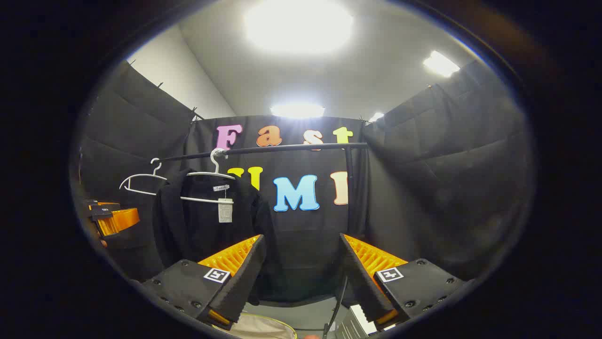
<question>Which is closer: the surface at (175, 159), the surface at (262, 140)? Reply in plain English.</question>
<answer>Of the surface at (175, 159) and the surface at (262, 140), the lower depth value goes to the surface at (175, 159).</answer>
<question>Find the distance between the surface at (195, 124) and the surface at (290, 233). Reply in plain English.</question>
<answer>Straight-line distance, the surface at (195, 124) to the surface at (290, 233): 1.52 meters.</answer>
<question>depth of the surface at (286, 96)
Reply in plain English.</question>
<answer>In this image, the depth of the surface at (286, 96) is roughly 2.63 meters.</answer>
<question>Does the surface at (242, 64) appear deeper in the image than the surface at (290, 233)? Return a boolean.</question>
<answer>true</answer>
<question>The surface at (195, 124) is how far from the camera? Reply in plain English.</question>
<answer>The camera depth at the surface at (195, 124) is 1.22 meters.</answer>
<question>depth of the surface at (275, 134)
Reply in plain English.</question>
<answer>The z-distance from the camera to the surface at (275, 134) is 1.29 meters.</answer>
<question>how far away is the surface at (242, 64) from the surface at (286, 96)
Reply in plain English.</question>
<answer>The estimated distance from the surface at (242, 64) to the surface at (286, 96) is 1.19 meters.</answer>
